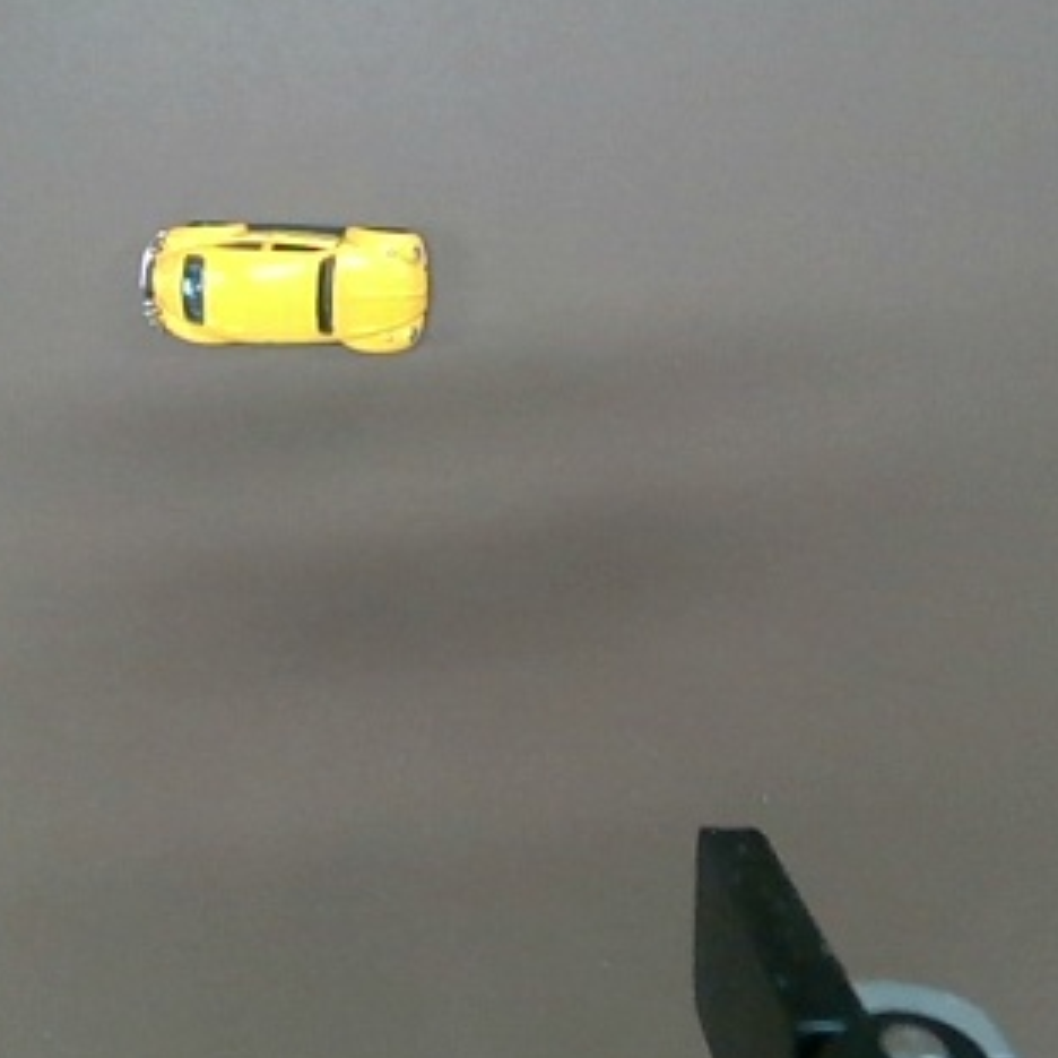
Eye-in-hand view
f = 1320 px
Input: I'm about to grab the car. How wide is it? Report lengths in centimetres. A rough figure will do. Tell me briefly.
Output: The true width of the car is 4 cm.
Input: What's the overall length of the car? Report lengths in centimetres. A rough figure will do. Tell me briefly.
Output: The true length of the car, not its pixel size, is 11 cm.
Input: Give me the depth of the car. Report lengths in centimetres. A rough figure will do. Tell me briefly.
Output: The camera is separated from the car by 49 cm.
